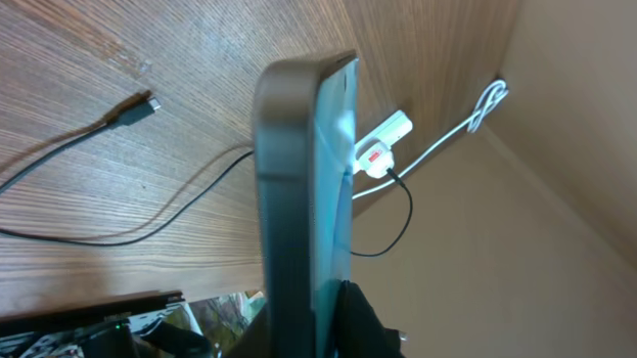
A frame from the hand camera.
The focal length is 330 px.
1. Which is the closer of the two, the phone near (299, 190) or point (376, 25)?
The phone near (299, 190)
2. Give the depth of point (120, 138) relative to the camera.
0.262 m
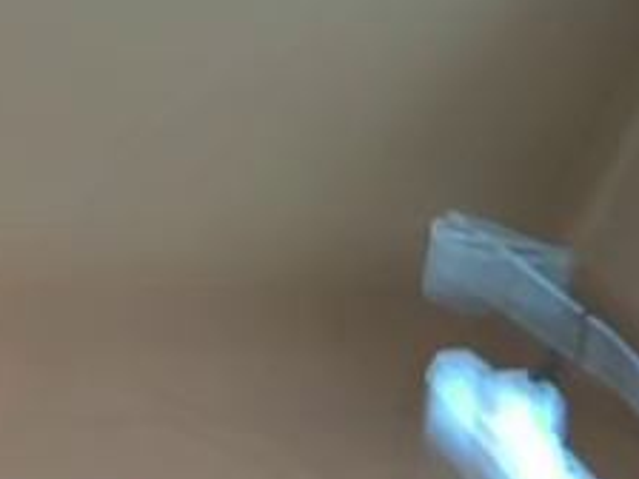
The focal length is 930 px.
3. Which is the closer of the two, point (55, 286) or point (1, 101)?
Point (1, 101)
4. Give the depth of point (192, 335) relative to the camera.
0.785 m
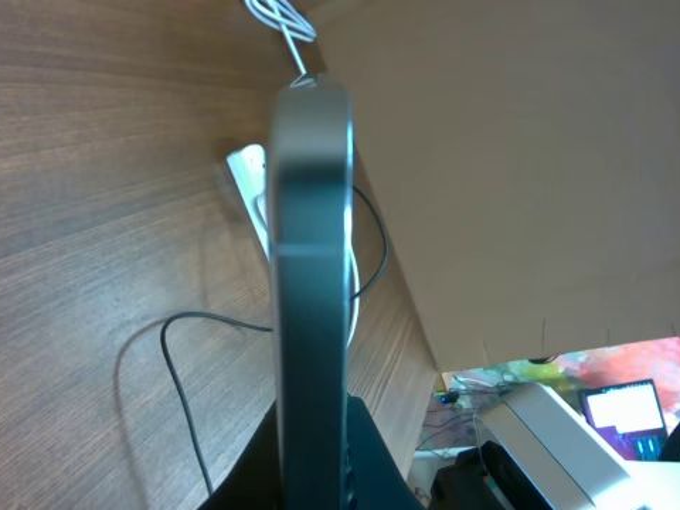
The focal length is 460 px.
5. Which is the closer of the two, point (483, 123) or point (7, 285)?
Point (7, 285)
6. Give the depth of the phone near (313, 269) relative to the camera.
0.057 m
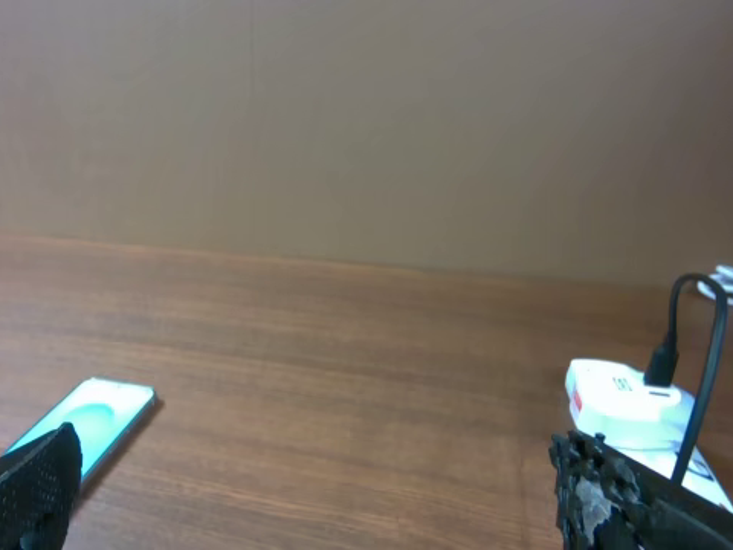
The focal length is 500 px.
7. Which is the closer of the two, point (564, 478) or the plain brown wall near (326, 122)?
Point (564, 478)
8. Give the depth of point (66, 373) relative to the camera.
0.404 m
